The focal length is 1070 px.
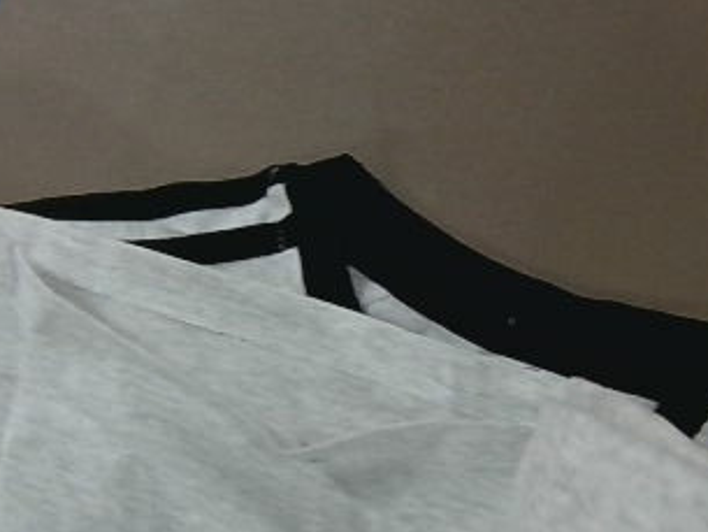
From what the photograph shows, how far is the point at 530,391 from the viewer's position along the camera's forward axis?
34.5 cm

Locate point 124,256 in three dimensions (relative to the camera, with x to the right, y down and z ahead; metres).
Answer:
(-0.081, -0.003, 0.391)

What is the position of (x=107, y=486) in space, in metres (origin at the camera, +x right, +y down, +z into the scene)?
(-0.085, 0.077, 0.382)

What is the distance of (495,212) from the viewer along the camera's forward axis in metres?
0.367

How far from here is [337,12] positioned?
0.394m

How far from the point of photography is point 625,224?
355 mm

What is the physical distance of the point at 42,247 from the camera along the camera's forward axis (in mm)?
404

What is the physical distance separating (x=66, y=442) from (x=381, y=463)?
0.114 metres

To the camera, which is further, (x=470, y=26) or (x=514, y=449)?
(x=470, y=26)

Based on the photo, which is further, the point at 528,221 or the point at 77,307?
the point at 77,307

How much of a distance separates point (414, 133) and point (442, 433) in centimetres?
10.5

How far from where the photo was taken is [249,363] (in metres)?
0.374

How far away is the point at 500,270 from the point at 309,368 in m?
0.073

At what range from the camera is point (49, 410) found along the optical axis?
39.1 cm

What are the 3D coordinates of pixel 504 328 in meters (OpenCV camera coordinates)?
(0.051, 0.021, 0.359)

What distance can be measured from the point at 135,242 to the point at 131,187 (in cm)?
2.4

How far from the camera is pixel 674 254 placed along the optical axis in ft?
1.146

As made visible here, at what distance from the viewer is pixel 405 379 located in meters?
0.360

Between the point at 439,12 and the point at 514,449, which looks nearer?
the point at 514,449

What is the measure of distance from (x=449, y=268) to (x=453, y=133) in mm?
48

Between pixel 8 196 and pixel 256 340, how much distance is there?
4.62 inches
